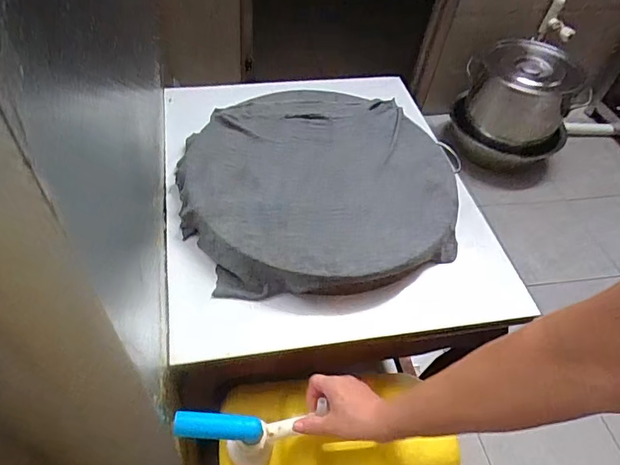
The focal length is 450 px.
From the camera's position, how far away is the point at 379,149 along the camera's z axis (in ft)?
2.447

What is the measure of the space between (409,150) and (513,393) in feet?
1.521

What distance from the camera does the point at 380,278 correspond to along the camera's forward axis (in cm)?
61.5

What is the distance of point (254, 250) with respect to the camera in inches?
23.75

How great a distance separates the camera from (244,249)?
0.605 m

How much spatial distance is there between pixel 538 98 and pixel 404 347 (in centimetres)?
108.8

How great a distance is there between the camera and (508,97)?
1.357 m

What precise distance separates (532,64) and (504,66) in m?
0.086

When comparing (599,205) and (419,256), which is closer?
(419,256)

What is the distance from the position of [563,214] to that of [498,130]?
1.179 ft

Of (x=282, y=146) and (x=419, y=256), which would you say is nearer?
(x=419, y=256)

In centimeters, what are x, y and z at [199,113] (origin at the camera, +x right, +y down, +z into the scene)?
(-24.1, -26.0, 96.7)

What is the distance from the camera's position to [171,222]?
0.704 meters

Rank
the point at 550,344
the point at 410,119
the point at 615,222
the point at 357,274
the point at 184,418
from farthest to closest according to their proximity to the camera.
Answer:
the point at 615,222
the point at 410,119
the point at 357,274
the point at 184,418
the point at 550,344

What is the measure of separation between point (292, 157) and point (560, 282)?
3.355ft

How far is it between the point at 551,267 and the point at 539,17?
0.840 metres

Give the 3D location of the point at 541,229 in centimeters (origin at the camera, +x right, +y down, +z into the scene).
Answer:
(74.5, -0.9, 152.1)

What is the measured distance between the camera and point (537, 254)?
145.5cm

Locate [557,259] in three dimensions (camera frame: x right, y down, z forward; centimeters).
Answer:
(75.5, 8.2, 144.8)

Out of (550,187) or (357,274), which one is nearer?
(357,274)

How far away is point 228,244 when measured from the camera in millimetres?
615

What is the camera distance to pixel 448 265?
0.702 metres

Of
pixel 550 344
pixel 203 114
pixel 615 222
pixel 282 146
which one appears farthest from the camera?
pixel 615 222
